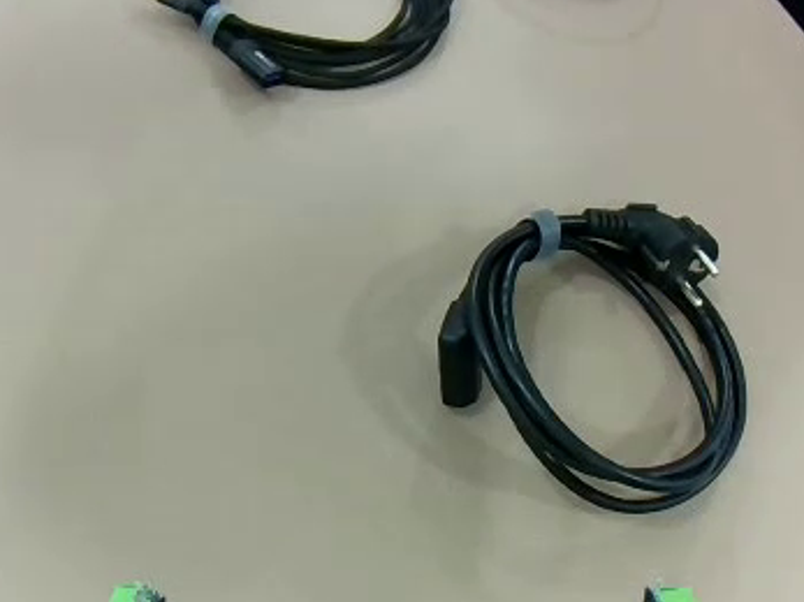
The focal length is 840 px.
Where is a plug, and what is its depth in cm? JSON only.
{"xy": [457, 362], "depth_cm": 35.5}
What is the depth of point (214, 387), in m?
0.36
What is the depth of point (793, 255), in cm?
43.2
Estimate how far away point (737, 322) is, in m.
0.41
